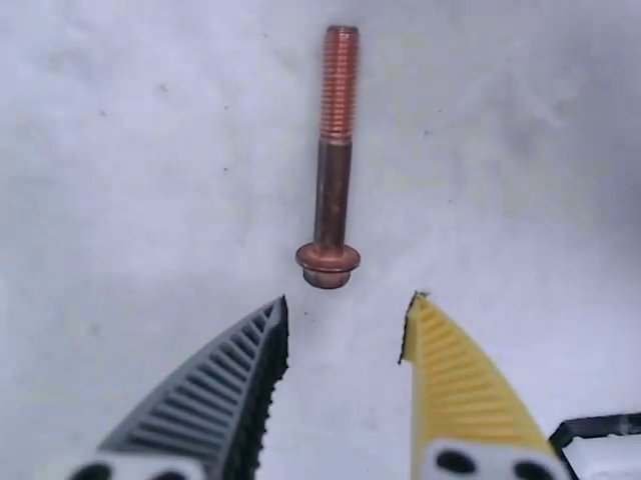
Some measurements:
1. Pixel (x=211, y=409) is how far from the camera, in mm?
Estimated at 88 millimetres.
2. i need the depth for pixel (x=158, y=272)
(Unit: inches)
Approximately 6.1 inches.
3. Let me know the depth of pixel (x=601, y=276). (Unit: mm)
161 millimetres from the camera.
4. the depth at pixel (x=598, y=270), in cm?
Maybe 16.0 centimetres.
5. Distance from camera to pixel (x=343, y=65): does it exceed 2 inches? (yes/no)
yes
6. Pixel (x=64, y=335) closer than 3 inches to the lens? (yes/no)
no
